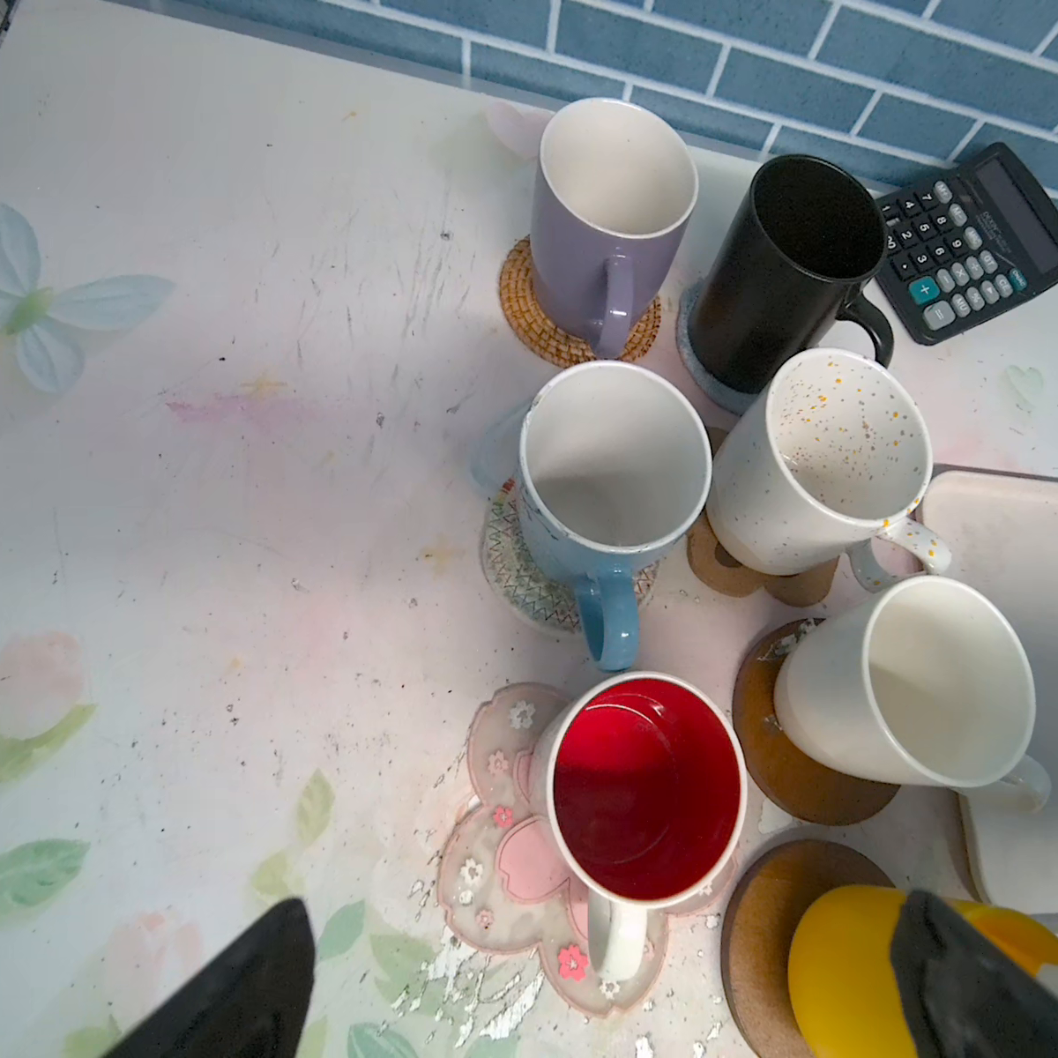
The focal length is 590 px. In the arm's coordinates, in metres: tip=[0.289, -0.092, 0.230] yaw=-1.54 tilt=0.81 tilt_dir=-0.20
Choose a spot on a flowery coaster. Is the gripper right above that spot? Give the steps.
Flowery coaster: pixel (501, 825)
Going straight down, the gripper lands at: (493, 826)
Gap right in the image ≈ 0.004 m
Gap up in the image ≈ 0.001 m
Image right, in the arm's axes = (cos(yaw), sin(yaw)) = (cos(-1.54), sin(-1.54)) = (0.031, -1.000)
Image up, in the arm's axes = (-sin(yaw), cos(yaw)) = (1.000, 0.031)
Move = gap right * image right + gap up * image up = 0.004 * (0.031, -1.000) + 0.001 * (1.000, 0.031) = (0.001, -0.004) m
New position = tip + move = (0.289, -0.092) + (0.001, -0.004) = (0.290, -0.096) m
Distance to move = sqrt(0.001^2 + (-0.004)^2) = 0.004 m
Lined up (within 0.02 m)? 0.004 < 0.02, so yes
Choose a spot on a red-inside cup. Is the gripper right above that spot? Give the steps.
Red-inside cup: pixel (648, 787)
Going straight down, the gripper lands at: (493, 826)
Gap right in the image ≈ 0.080 m
Gap up in the image ≈ 0.017 m
Image right, in the arm's axes = (cos(yaw), sin(yaw)) = (cos(-1.54), sin(-1.54)) = (0.031, -1.000)
Image up, in the arm's axes = (-sin(yaw), cos(yaw)) = (1.000, 0.031)
Move = gap right * image right + gap up * image up = 0.080 * (0.031, -1.000) + 0.017 * (1.000, 0.031) = (0.019, -0.079) m
New position = tip + move = (0.289, -0.092) + (0.019, -0.079) = (0.308, -0.171) m
Distance to move = sqrt(0.019^2 + (-0.079)^2) = 0.081 m
Lined up (within 0.02 m)? 0.081 >= 0.02, so no
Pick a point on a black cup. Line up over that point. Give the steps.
Black cup: pixel (785, 265)
Going straight down, the gripper lands at: (493, 826)
Gap right in the image ≈ 0.129 m
Gap up in the image ≈ 0.257 m
Image right, in the arm's axes = (cos(yaw), sin(yaw)) = (cos(-1.54), sin(-1.54)) = (0.031, -1.000)
Image up, in the arm's axes = (-sin(yaw), cos(yaw)) = (1.000, 0.031)
Move = gap right * image right + gap up * image up = 0.129 * (0.031, -1.000) + 0.257 * (1.000, 0.031) = (0.261, -0.121) m
New position = tip + move = (0.289, -0.092) + (0.261, -0.121) = (0.550, -0.213) m
Distance to move = sqrt(0.261^2 + (-0.121)^2) = 0.288 m
Lined up before the move (within 0.02 m)? 0.288 >= 0.02, so no
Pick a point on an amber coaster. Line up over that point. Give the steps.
Amber coaster: pixel (756, 924)
Going straight down, the gripper lands at: (493, 826)
Gap right in the image ≈ 0.138 m
Gap up in the image ≈ -0.046 m
Image right, in the arm's axes = (cos(yaw), sin(yaw)) = (cos(-1.54), sin(-1.54)) = (0.031, -1.000)
Image up, in the arm's axes = (-sin(yaw), cos(yaw)) = (1.000, 0.031)
Move = gap right * image right + gap up * image up = 0.138 * (0.031, -1.000) + (-0.046) * (1.000, 0.031) = (-0.042, -0.139) m
New position = tip + move = (0.289, -0.092) + (-0.042, -0.139) = (0.247, -0.231) m
Distance to move = sqrt((-0.042)^2 + (-0.139)^2) = 0.145 m
Lined up before the move (within 0.02 m)? 0.145 >= 0.02, so no
